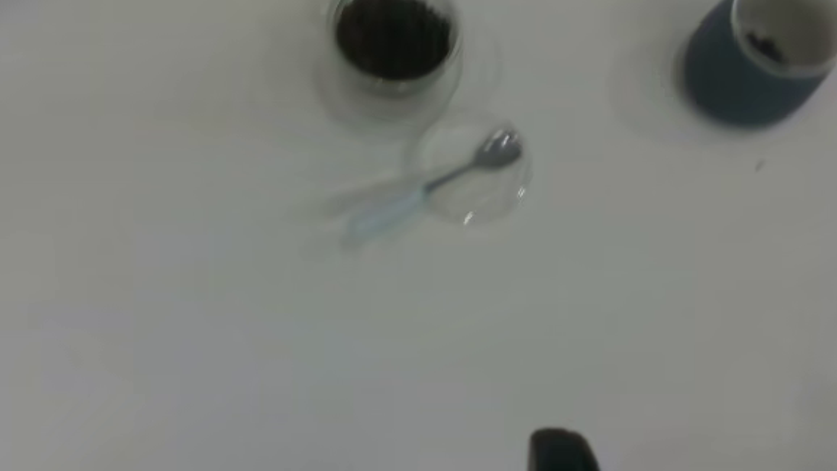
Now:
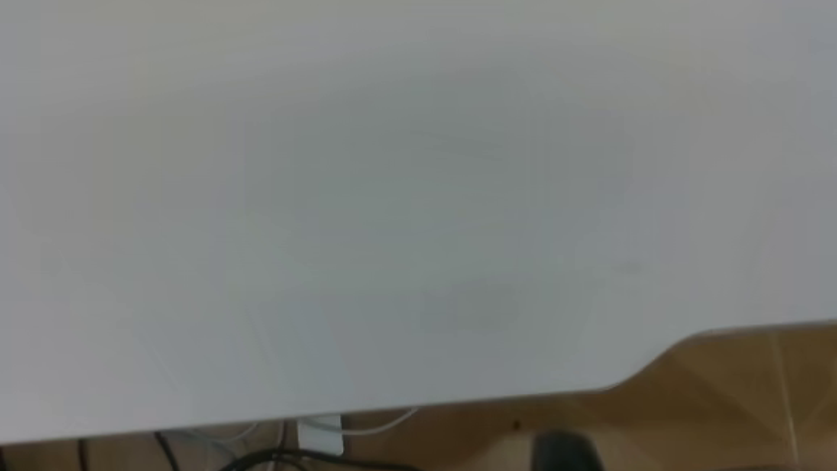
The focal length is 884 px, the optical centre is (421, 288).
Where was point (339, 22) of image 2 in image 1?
[202, 378]
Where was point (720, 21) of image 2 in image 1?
[507, 336]
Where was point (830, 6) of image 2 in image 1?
[586, 314]
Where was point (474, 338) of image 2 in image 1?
out of view
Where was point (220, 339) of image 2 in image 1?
out of view
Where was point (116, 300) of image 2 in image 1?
out of view
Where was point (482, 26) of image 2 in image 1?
[323, 365]
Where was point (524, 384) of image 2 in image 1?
out of view
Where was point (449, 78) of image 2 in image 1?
[302, 414]
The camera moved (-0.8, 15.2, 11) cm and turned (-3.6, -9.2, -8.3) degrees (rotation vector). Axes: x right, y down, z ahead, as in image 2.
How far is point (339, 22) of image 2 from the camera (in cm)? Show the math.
In image 1: (202, 378)
Lens distortion: small
With the camera's turn undone = (202, 378) rotated by (3.6, 9.2, 8.3) degrees = (342, 299)
Disparity in y = 299 − 22 = 277 px
Pixels from centre = 299 − 288 = 11 px
Depth = (focal length × move down − pixels from centre × move ahead) ÷ disparity = (884 × 15.2 − 11 × 11) ÷ 277 = (13436.8 − 121) ÷ 277 = 13315.8 ÷ 277 = 48.1 cm
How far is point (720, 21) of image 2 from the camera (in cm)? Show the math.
In image 1: (507, 336)
Lens distortion: small
With the camera's turn undone = (507, 336) rotated by (3.6, 9.2, 8.3) degrees = (649, 304)
Disparity in y = 304 − 21 = 283 px
Pixels from centre = 304 − 288 = 16 px
Depth = (focal length × move down − pixels from centre × move ahead) ÷ disparity = (884 × 15.2 − 16 × 11) ÷ 283 = (13436.8 − 176) ÷ 283 = 13260.8 ÷ 283 = 46.9 cm
